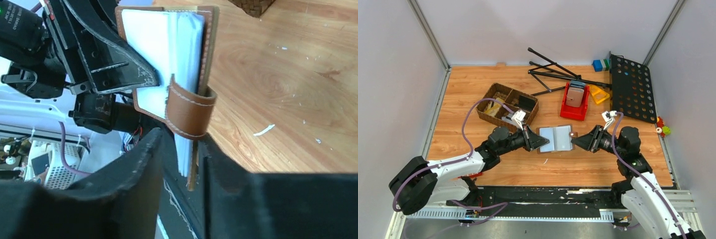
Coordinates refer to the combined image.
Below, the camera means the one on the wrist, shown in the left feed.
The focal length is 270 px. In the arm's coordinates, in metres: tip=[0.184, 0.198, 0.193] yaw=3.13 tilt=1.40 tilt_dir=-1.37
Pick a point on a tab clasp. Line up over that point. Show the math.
Tab clasp: pixel (191, 110)
Where the gripper would land: (336, 169)
Offset right in the image ≈ 0.026 m (measured in the arm's xy plane; from this camera angle, the point appears left of the landing spot)
Offset up in the image ≈ 0.003 m
Image right, in the arm's axes = (cos(yaw), sin(yaw)) = (cos(3.13), sin(3.13)) = (-1.000, 0.012)
Image up, in the arm's axes = (-sin(yaw), cos(yaw)) = (-0.012, -1.000)
Move = offset right × image right + offset up × image up = 0.026 × (-1.000, 0.012) + 0.003 × (-0.012, -1.000) = (-0.026, -0.003) m
Goal = tip + move = (0.184, 0.198) + (-0.026, -0.003) = (0.158, 0.195) m
Distance to move = √((-0.026)² + (-0.003)²) = 0.026 m
Already lined up (within 0.02 m)? 0.026 ≥ 0.02, so no
